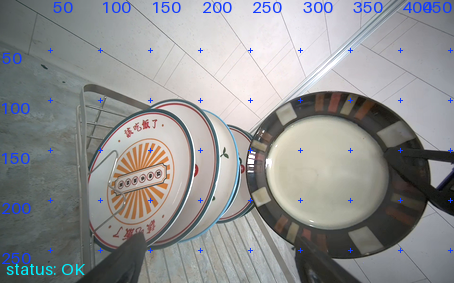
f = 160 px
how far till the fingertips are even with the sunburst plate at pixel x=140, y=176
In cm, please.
12.2 cm
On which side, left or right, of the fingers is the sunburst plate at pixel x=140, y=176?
left
